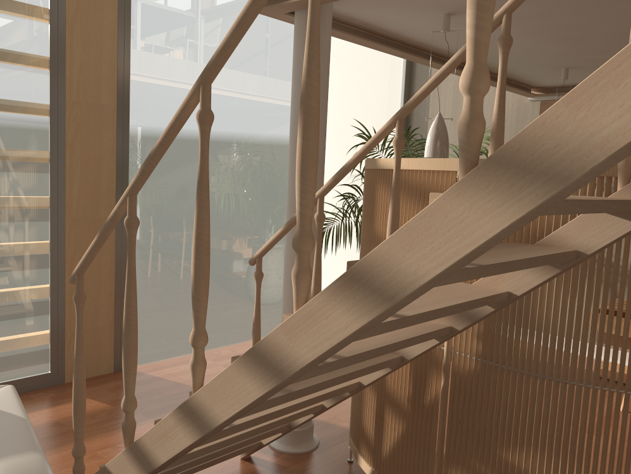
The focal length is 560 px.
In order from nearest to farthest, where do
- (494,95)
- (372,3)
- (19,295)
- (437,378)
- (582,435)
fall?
(582,435), (437,378), (372,3), (19,295), (494,95)

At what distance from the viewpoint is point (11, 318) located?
12.0 ft

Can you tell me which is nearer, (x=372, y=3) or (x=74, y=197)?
(x=372, y=3)

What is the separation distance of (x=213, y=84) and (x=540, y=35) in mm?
2493

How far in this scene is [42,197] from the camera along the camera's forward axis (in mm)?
3719

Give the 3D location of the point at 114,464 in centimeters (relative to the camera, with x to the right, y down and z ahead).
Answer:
(-72, 82, 202)

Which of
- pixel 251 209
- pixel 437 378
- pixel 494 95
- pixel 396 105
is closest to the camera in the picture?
pixel 437 378

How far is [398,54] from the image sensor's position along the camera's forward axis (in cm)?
387

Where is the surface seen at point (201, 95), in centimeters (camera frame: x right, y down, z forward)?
(-32, -40, 158)

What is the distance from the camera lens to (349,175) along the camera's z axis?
5.90 meters

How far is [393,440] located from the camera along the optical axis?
2570 mm

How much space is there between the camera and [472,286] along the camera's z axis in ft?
6.50

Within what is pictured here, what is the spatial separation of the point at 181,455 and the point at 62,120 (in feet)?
9.08

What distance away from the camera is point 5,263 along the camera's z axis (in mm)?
3604

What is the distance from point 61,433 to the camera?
3.24 m

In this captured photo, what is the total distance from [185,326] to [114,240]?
988 mm

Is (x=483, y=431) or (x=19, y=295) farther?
(x=19, y=295)

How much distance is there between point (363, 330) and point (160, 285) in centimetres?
350

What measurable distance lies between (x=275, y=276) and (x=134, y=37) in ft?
7.86

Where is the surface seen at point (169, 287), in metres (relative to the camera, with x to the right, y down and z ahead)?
(-1.17, 0.41, 4.50)

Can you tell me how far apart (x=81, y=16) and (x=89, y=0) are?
131 mm

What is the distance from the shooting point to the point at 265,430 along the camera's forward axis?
7.68 ft

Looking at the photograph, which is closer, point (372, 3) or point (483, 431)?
point (483, 431)
